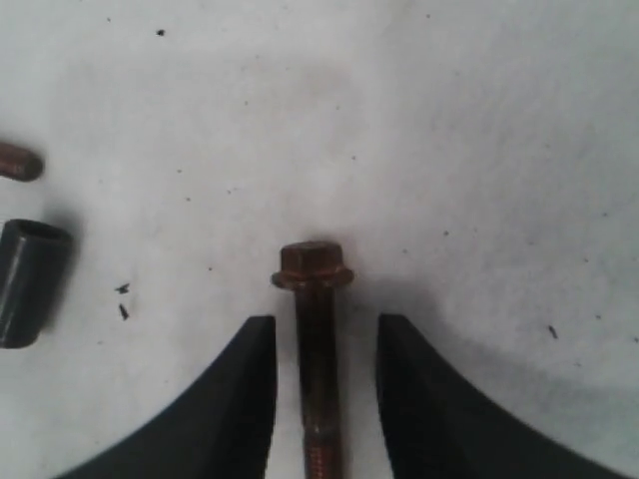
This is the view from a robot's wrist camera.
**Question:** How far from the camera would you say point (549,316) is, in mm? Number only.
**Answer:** 118

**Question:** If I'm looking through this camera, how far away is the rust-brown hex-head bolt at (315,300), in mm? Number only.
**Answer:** 120

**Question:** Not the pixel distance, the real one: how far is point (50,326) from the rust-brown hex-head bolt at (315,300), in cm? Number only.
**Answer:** 8.8

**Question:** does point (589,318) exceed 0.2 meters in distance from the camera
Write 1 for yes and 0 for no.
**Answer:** 0

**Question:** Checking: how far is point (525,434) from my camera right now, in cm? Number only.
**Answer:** 7.0

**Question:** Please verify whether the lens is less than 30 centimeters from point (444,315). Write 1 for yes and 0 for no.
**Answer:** 1

